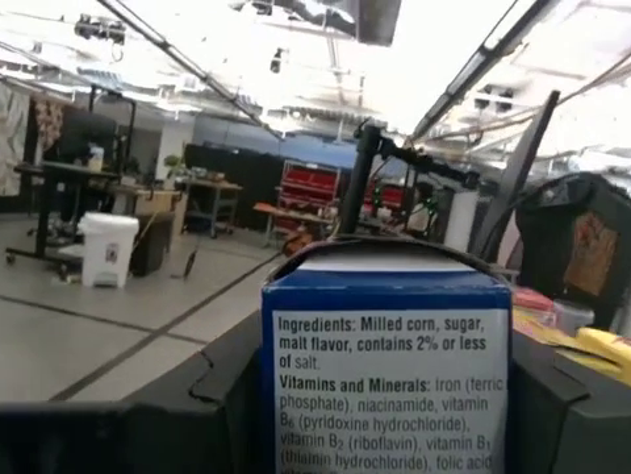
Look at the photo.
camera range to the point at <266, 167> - 19.6 feet
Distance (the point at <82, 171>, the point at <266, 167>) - 8.5 feet
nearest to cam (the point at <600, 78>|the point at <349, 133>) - the point at <600, 78>
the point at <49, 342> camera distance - 8.2 feet
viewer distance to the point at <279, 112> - 18.3 feet
